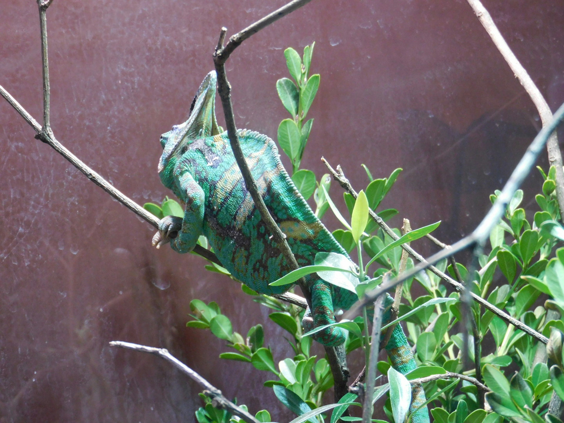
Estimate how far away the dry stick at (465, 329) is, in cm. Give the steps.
Opposite edges: (468, 266), (482, 407)
Real span ≈ 9.9 cm
Apparent span = √((482 − 468)² + (407 − 266)²) = 142 px
Focal length ≈ 1280 px
Distance from the camera = focal length × real span / apparent span = 1280 × 9.9 / 142 = 89.2 cm
